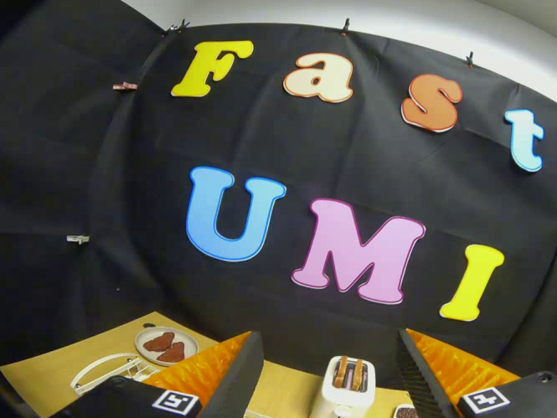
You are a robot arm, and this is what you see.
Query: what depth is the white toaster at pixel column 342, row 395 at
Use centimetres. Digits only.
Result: 43.8
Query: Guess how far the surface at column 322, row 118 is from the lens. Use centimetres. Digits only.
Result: 77.2
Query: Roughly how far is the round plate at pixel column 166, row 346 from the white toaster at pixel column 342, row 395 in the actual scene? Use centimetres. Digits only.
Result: 54.5
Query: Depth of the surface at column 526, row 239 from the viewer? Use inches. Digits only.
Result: 23.9
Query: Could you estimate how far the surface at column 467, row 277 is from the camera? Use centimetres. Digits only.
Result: 67.4
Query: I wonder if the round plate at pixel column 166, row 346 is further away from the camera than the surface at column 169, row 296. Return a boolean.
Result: False
